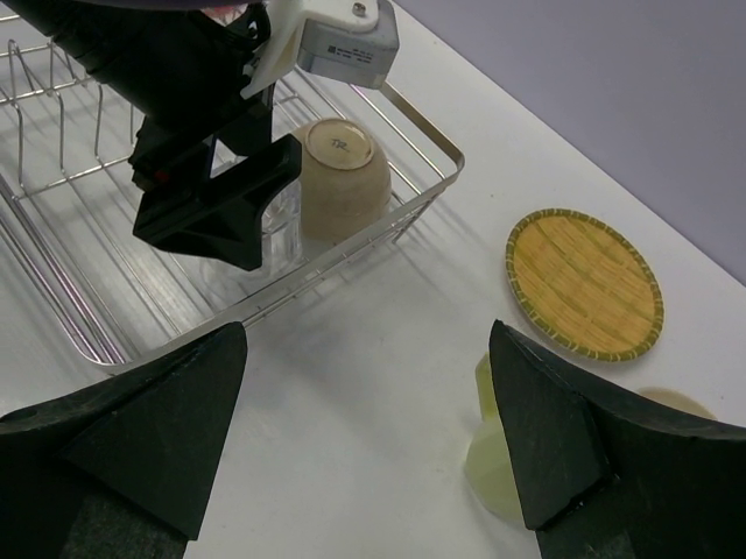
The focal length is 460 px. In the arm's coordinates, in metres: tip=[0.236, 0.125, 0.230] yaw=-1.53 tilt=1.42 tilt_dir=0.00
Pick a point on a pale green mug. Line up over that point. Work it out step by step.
Pale green mug: pixel (497, 466)
Spot straight below the gripper: (309, 456)
Error right in the image ≈ 0.117 m
Error up in the image ≈ -0.013 m
Image right, in the arm's axes = (cos(yaw), sin(yaw)) = (cos(-1.53), sin(-1.53)) = (0.041, -0.999)
Image up, in the arm's axes = (-sin(yaw), cos(yaw)) = (0.999, 0.041)
Move = error right × image right + error up × image up = 0.117 × (0.041, -0.999) + (-0.013) × (0.999, 0.041) = (-0.008, -0.117) m
New position = tip + move = (0.236, 0.125) + (-0.008, -0.117) = (0.228, 0.008) m
Length of the move = √((-0.008)² + (-0.117)²) = 0.117 m
Lined up before moving (within 0.02 m)? 0.117 ≥ 0.02, so no
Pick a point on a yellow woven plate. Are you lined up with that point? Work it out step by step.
Yellow woven plate: pixel (584, 282)
Spot straight below the gripper: (309, 456)
Error right in the image ≈ 0.275 m
Error up in the image ≈ 0.185 m
Image right, in the arm's axes = (cos(yaw), sin(yaw)) = (cos(-1.53), sin(-1.53)) = (0.041, -0.999)
Image up, in the arm's axes = (-sin(yaw), cos(yaw)) = (0.999, 0.041)
Move = error right × image right + error up × image up = 0.275 × (0.041, -0.999) + 0.185 × (0.999, 0.041) = (0.196, -0.267) m
New position = tip + move = (0.236, 0.125) + (0.196, -0.267) = (0.432, -0.142) m
Length of the move = √(0.196² + (-0.267)²) = 0.331 m
Lined up (within 0.02 m)? 0.331 ≥ 0.02, so no
